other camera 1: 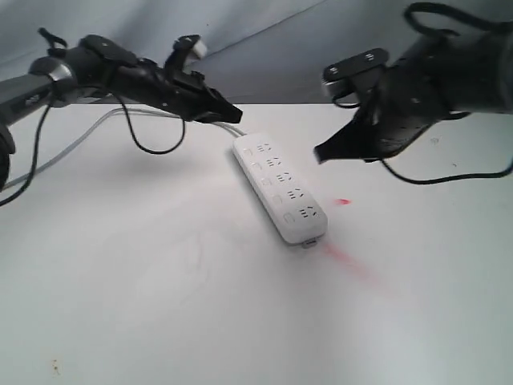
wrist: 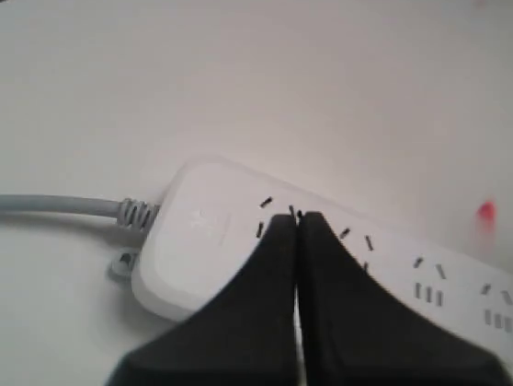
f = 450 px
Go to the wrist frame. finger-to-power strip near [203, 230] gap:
10.1 centimetres
